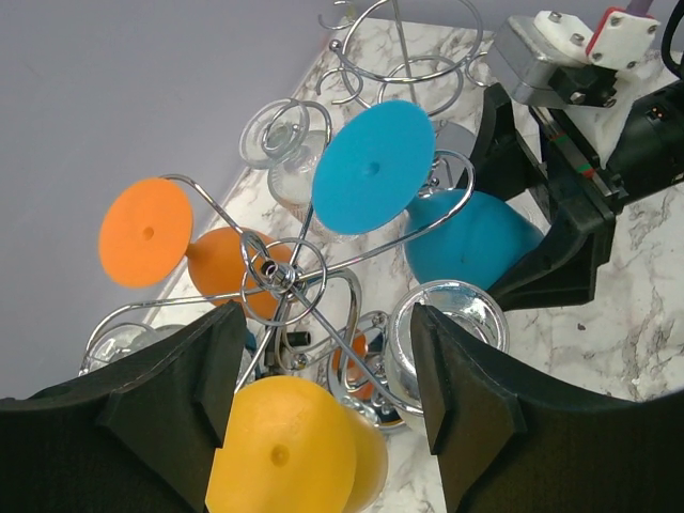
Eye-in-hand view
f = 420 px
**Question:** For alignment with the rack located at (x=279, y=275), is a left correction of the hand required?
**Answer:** Yes.

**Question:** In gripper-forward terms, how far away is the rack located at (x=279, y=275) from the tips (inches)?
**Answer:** 2.7

